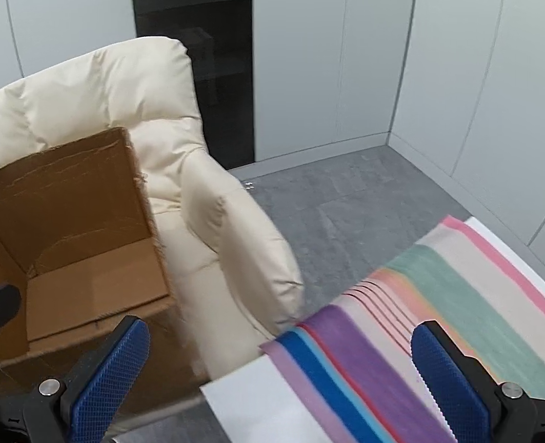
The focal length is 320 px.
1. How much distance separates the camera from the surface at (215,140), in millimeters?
Approximately 1128 millimeters
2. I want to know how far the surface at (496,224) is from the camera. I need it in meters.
Approximately 1.066 meters
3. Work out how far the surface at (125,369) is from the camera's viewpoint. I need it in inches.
Approximately 3.3 inches
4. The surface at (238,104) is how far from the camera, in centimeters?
Approximately 107.1 centimeters
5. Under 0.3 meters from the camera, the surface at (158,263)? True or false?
False
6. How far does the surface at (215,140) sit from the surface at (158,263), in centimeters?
Approximately 74.8 centimeters
